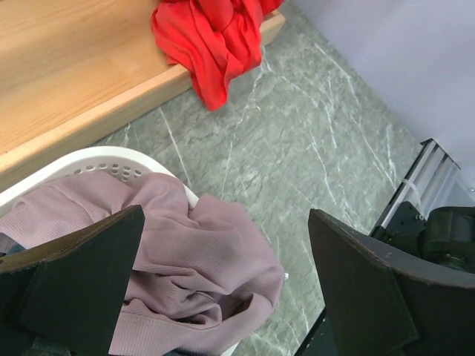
Destination is the garment at x=210, y=36. Moving the mauve cloth at x=206, y=277 there: closer to the camera or farther from the camera? Answer in JSON. Answer: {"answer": "farther"}
what move in the camera's directions, left/right, up/down and forward/back, gets the garment at x=210, y=36 to where the white basket at x=126, y=163 is? Report lengths in centimeters. Round it. Use signs: + is right and up and forward. Answer in JSON. Answer: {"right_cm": -8, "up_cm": -16, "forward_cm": -6}
Which way, left or right, should the mauve cloth at x=206, y=277 be dragged across the image to reach the white basket at x=126, y=163? Answer in JSON. Answer: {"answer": "left"}
When the garment at x=210, y=36 is moved to the mauve cloth at x=206, y=277, is the motion up or down in the image? Answer in JSON. Answer: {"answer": "down"}
